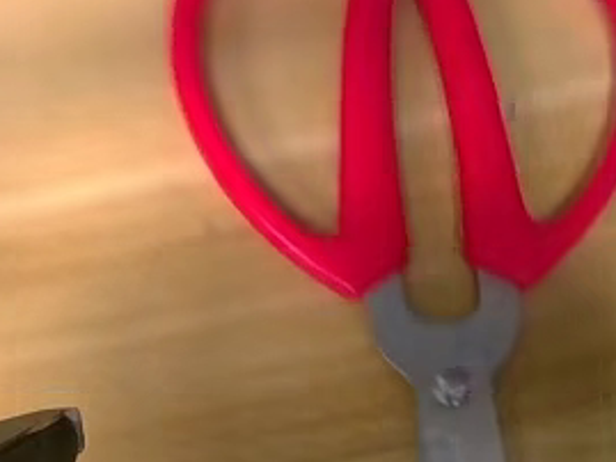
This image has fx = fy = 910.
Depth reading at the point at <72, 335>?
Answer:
16.2 cm.
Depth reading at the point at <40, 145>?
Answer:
17.9 cm.
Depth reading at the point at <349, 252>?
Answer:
16.2 cm.
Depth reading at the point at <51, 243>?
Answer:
17.0 cm.
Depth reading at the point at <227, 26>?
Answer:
19.0 cm.
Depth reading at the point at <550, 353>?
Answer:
15.7 cm.
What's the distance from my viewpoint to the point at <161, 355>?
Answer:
16.0 cm.
